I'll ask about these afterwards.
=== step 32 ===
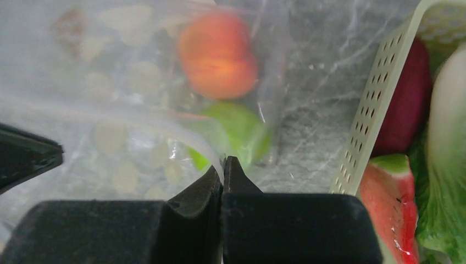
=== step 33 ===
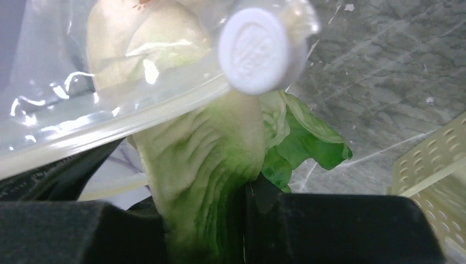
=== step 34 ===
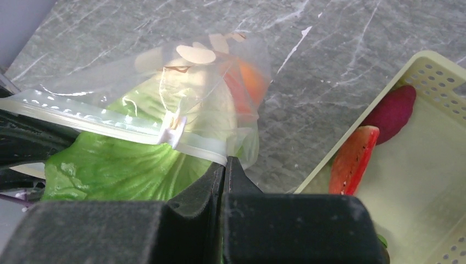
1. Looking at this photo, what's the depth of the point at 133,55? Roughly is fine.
The camera is 0.47 metres from the point at 133,55.
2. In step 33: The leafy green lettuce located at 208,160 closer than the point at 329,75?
yep
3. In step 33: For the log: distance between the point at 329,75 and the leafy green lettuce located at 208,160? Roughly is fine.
Somewhere around 0.21 metres.
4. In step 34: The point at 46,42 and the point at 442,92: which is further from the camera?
That's the point at 46,42.
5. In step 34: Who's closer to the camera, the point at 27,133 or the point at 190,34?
Pretty sure it's the point at 27,133.
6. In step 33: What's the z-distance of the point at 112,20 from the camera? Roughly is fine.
About 0.08 metres.
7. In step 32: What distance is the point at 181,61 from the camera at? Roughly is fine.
Depth: 0.27 metres.
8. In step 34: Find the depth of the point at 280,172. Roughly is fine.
I'd estimate 0.39 metres.
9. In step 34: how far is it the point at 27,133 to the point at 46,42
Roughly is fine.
Around 0.54 metres.
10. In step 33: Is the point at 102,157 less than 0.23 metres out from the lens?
yep
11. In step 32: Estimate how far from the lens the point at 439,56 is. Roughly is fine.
Around 0.21 metres.
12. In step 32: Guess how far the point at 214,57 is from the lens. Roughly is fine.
Its depth is about 0.27 metres.
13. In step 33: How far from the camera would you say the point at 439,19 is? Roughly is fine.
The point at 439,19 sits about 0.19 metres away.
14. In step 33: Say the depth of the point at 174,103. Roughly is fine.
0.07 metres or so.
